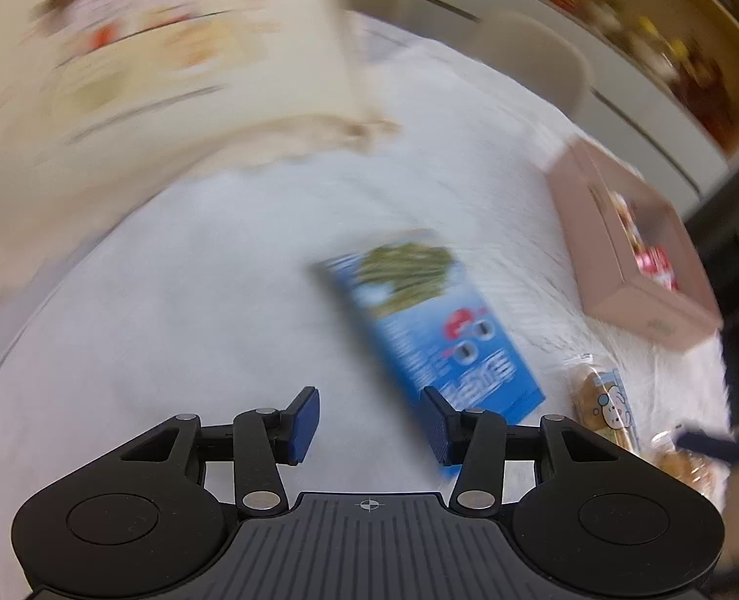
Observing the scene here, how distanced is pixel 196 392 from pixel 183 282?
64mm

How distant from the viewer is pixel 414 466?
6.89 inches

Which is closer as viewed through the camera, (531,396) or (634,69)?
(531,396)

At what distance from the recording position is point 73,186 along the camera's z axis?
16.9 cm

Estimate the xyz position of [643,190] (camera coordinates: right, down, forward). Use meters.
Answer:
(0.345, -0.140, 0.347)

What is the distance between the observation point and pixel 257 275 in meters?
0.204

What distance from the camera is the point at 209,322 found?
181 millimetres

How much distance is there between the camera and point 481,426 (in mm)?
89

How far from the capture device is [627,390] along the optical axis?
24.9 centimetres

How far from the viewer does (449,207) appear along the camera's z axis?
0.927 feet

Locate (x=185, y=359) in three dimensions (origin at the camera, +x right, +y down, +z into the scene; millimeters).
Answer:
(-94, 30, 168)

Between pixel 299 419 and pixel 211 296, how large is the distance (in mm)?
116

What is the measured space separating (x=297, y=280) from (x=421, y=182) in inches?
5.64

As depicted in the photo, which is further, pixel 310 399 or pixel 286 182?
pixel 286 182

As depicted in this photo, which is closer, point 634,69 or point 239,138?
point 239,138

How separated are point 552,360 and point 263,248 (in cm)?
21.2

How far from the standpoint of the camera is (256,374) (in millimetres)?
176
